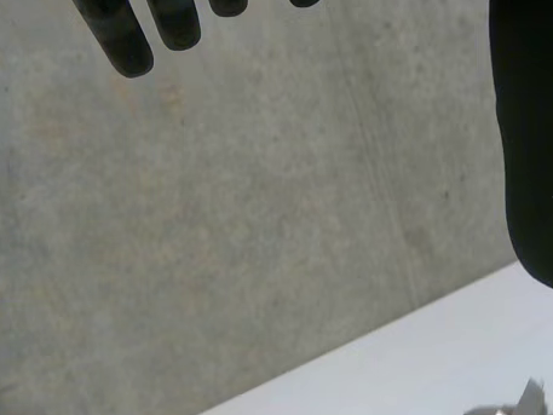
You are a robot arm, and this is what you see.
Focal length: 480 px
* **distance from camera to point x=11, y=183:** 58.2 cm.
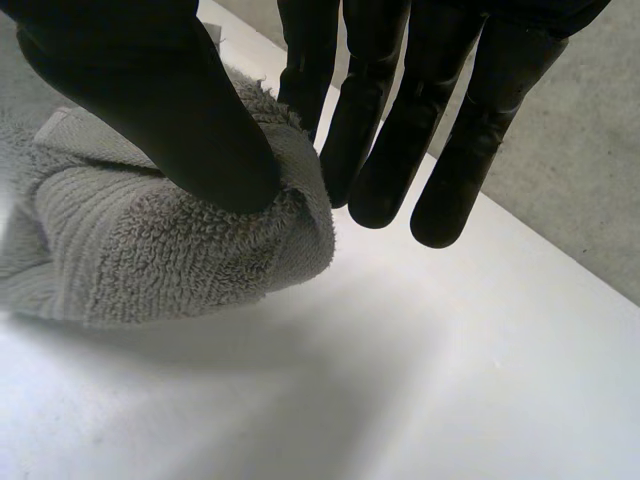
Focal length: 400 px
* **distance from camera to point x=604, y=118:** 51.0 cm.
